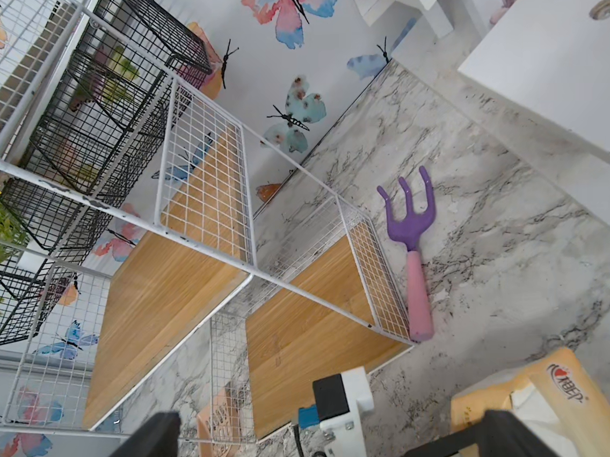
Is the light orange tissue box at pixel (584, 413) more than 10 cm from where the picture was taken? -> yes
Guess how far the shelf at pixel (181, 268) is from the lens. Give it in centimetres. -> 35.5 cm
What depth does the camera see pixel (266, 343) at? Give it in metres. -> 0.592 m
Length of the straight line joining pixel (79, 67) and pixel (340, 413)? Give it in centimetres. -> 55.4 cm
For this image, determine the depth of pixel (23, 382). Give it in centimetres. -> 86.4 cm
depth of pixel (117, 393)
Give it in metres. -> 0.366 m
